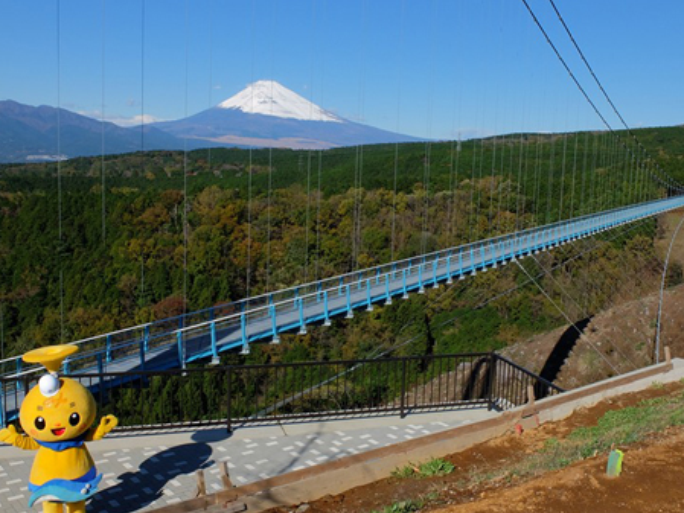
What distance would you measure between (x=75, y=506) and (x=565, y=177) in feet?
182

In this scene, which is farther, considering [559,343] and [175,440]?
[559,343]

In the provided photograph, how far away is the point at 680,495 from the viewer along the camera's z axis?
4965 mm

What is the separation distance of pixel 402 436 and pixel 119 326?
1158 inches

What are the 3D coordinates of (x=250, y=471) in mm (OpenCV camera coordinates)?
(-875, 2059, 6456)

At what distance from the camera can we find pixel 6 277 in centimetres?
3517

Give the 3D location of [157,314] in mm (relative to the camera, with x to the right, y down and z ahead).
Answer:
(-9144, 2875, 33588)

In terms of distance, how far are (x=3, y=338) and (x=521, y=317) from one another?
28.4 m

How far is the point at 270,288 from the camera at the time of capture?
37.1 meters

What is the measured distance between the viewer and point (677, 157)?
76.7 meters

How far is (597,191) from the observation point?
52535 mm

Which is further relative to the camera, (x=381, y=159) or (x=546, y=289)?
(x=381, y=159)

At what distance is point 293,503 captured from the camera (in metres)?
5.66

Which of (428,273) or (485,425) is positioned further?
(428,273)

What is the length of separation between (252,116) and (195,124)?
10.4 metres

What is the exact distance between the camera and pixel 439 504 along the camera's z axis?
5.34m

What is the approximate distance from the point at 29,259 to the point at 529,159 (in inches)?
1800

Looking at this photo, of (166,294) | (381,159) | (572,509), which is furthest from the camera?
(381,159)

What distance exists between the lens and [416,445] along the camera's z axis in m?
6.65

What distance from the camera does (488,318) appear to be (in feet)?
135

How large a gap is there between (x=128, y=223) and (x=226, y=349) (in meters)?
30.3

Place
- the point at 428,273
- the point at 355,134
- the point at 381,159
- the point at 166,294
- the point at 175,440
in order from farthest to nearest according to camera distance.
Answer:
the point at 381,159 → the point at 355,134 → the point at 166,294 → the point at 428,273 → the point at 175,440

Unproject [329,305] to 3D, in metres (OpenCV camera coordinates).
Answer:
(-0.28, 1.13, 15.60)
